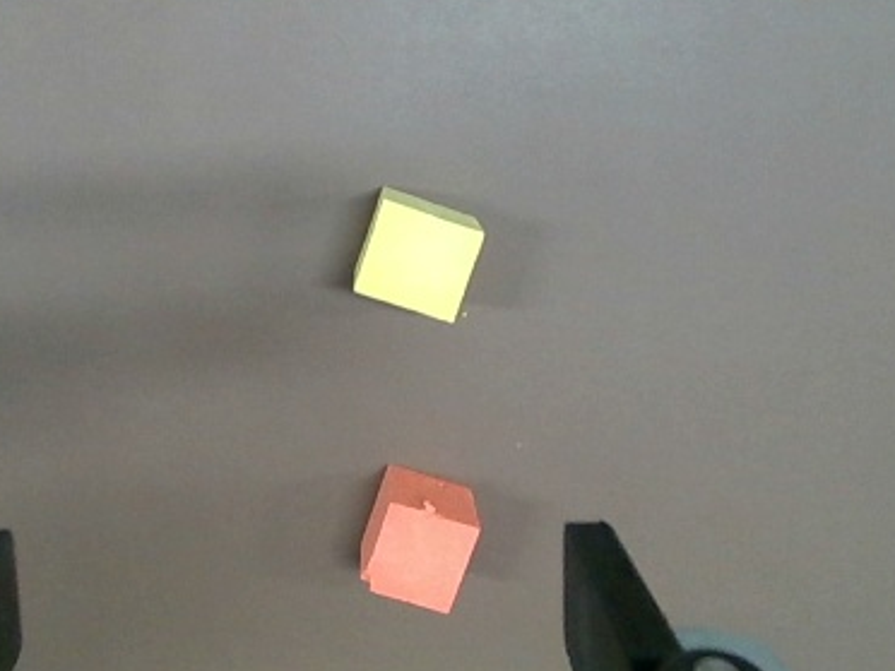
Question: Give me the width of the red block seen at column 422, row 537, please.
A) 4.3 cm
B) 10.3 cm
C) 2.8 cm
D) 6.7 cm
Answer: D

